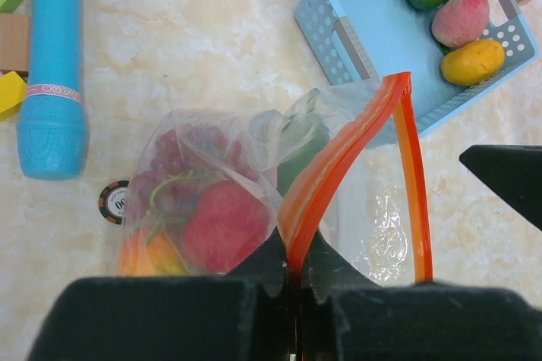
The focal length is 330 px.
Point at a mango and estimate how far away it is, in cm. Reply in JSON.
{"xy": [471, 61], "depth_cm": 43.6}
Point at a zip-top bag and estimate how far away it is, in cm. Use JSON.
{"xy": [160, 133], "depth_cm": 31.2}
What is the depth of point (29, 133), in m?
0.242
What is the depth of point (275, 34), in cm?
38.6
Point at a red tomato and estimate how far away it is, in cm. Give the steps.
Pixel: (225, 224)
Endpoints: (195, 263), (250, 195)
Apparent size = sqrt((250 - 195)^2 + (263 - 195)^2) = 87 px
Actual size: about 6.8 cm
Depth = focal length * actual size / apparent size = 330 * 6.8 / 87 = 25.8 cm
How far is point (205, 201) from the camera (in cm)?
27.2
